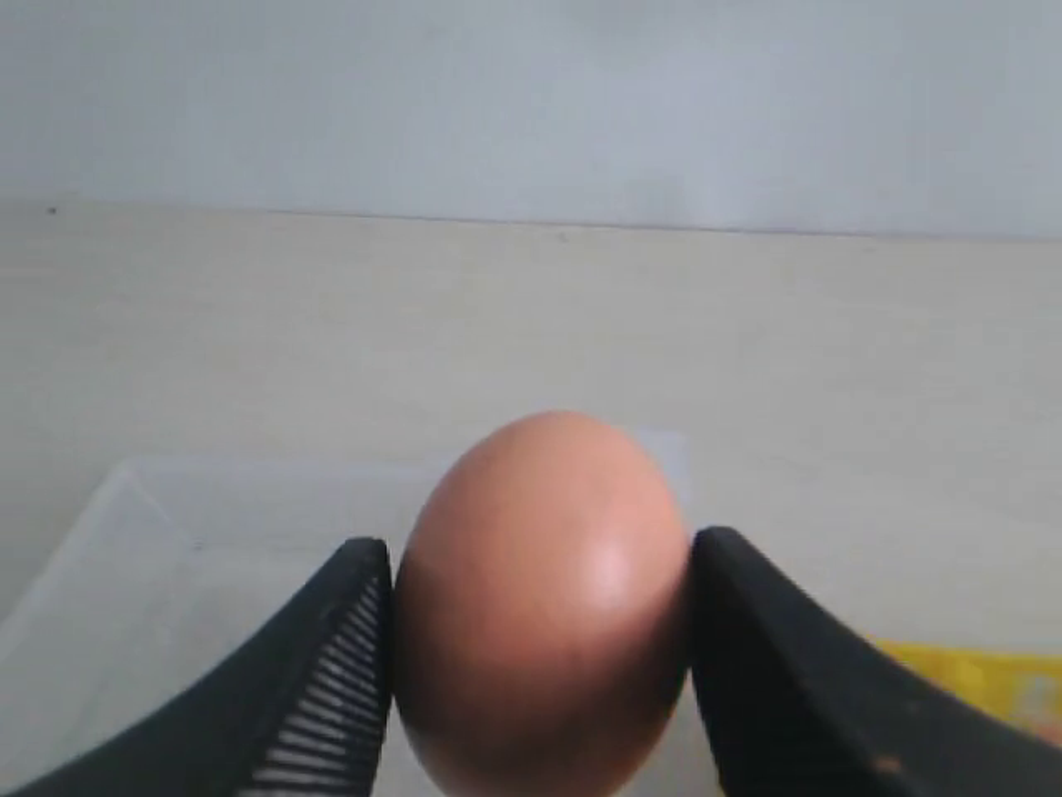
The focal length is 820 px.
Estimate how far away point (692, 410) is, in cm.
37.2
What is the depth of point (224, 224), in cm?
57.4
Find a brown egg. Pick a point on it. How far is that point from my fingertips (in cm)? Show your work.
Where the fingertips would meet: at (539, 597), depth ≈ 12.0 cm
Brown egg: at (540, 588), depth ≈ 9.5 cm
Forward = object depth − fingertip depth = 9.5 − 12.0 = -2.5 cm
Right of the fingertips ≈ 0.0 cm
Down from the fingertips ≈ -0.8 cm
Total distance = √(forward² + right² + down²) = √((-2.5)² + 0.0² + (-0.8)²) = 2.6 cm
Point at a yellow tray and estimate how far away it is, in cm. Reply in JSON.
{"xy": [1013, 688], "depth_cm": 23.9}
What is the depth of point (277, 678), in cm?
8.0
